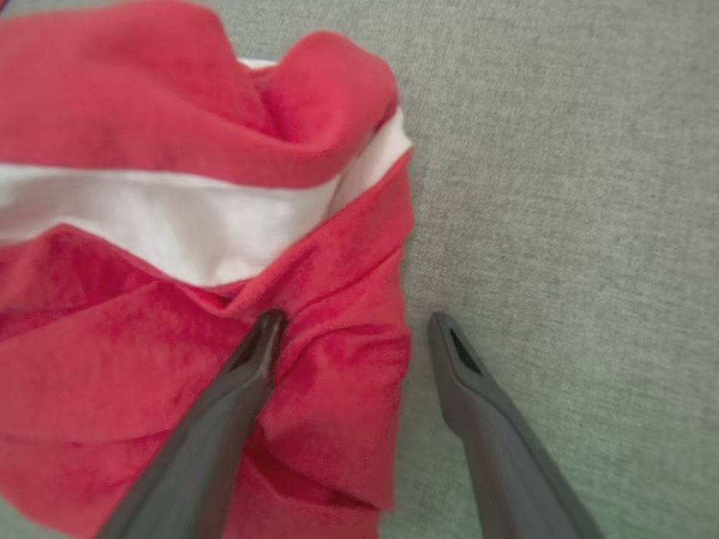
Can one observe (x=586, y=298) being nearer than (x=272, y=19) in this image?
Yes

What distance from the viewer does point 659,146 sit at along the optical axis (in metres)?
0.091

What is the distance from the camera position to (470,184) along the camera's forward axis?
0.326 ft

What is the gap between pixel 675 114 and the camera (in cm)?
9.2

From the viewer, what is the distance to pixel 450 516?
84 millimetres

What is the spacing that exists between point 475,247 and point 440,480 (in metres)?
0.057

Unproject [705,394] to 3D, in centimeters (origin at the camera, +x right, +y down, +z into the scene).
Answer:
(7.5, 2.7, 7.7)

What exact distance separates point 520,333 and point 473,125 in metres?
0.058

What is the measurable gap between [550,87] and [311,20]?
84 millimetres

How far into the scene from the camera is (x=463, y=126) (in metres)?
0.104

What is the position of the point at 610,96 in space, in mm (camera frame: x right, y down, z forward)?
(68, -46, 97)

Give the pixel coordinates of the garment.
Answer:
[105,224]

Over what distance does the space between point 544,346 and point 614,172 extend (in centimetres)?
4.8

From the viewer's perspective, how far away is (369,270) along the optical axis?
8.8 cm

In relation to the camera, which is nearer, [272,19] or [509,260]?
[509,260]

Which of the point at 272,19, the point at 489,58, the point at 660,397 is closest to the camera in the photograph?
the point at 660,397

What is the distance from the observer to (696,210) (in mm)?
85

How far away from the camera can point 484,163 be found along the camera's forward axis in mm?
100
